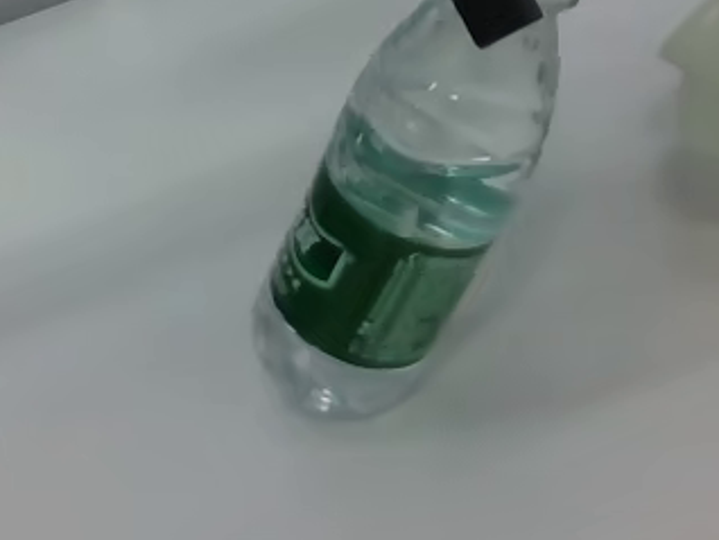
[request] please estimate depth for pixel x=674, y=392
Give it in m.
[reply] around 0.444 m
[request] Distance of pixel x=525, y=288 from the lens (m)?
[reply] around 0.506 m
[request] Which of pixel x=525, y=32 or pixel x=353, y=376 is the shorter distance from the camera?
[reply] pixel x=525, y=32
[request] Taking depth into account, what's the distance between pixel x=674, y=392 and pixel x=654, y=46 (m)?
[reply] around 0.244 m
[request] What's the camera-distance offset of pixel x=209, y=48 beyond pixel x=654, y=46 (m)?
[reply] around 0.112 m
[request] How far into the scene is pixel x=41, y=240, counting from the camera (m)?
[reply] around 0.613 m
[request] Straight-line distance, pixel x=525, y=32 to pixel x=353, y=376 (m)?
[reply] around 0.139 m
